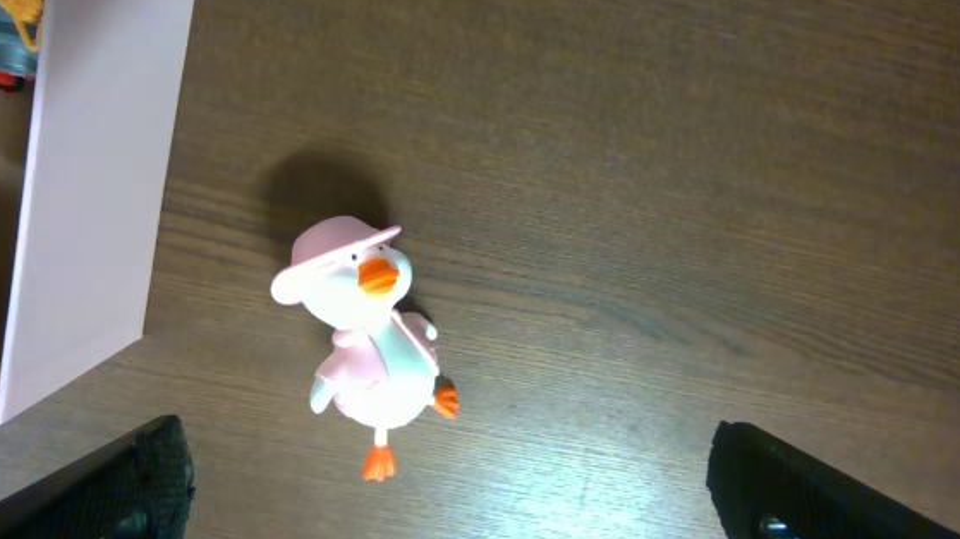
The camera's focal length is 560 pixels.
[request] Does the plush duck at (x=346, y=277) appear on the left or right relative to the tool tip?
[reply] left
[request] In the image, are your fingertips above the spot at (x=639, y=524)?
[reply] yes
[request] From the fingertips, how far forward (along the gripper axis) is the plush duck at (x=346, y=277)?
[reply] 5.7 inches
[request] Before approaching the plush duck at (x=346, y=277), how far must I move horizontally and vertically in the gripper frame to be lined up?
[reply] left by 2.0 inches; down by 1.8 inches
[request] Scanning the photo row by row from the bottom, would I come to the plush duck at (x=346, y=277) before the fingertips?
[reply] no
